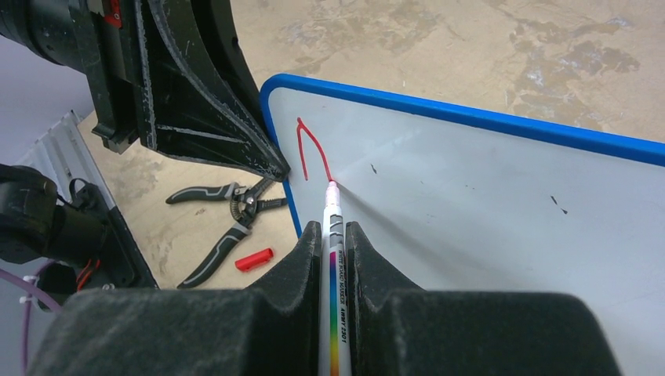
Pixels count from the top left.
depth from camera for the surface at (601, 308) Approximately 153 mm.
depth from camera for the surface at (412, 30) Approximately 434 mm.
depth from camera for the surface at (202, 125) Approximately 196 mm.
